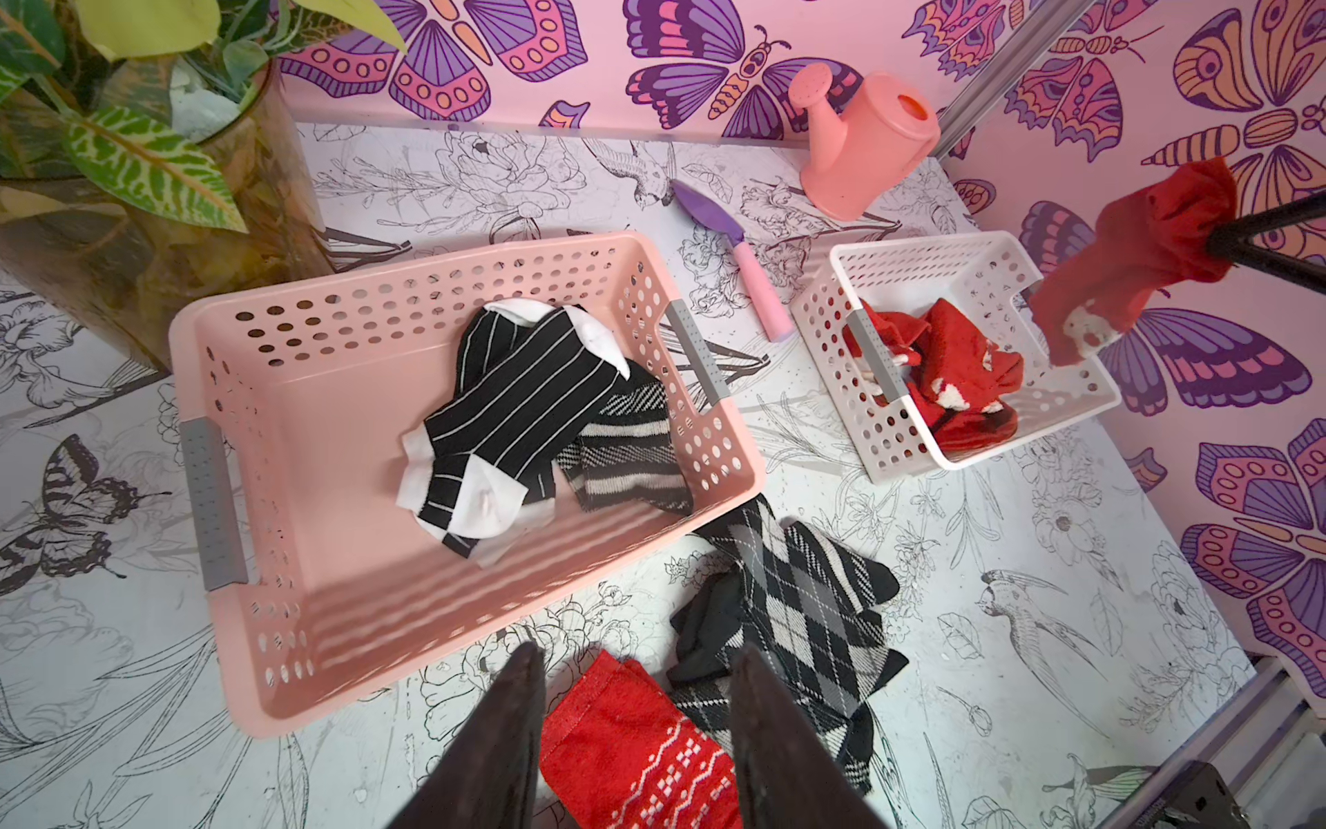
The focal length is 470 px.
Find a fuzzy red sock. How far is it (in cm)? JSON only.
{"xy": [1153, 229], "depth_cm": 29.9}
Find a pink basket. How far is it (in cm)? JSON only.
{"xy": [315, 367], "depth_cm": 32.3}
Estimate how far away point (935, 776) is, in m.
0.353
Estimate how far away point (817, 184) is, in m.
0.572
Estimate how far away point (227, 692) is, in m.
0.192
